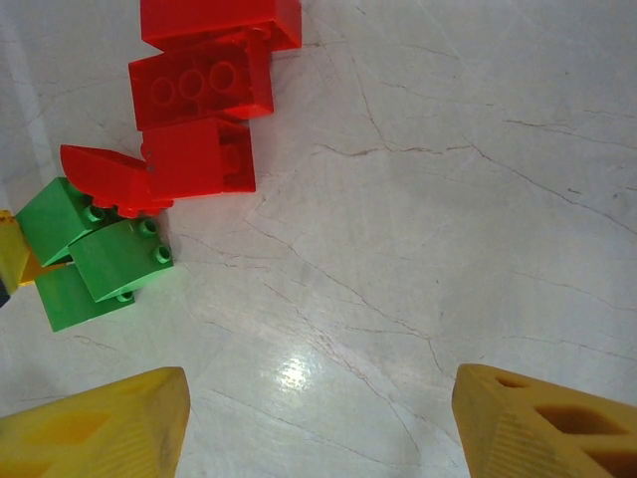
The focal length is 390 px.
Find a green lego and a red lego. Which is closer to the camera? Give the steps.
Green lego: pixel (58, 216), depth ≈ 19.5 cm
Red lego: pixel (173, 24), depth ≈ 16.3 cm
Comparison: 16.3 < 19.5
Answer: red lego
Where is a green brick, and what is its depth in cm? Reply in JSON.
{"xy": [124, 254], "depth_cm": 19.7}
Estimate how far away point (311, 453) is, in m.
0.203
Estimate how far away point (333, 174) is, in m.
0.182
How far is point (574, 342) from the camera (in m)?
0.159
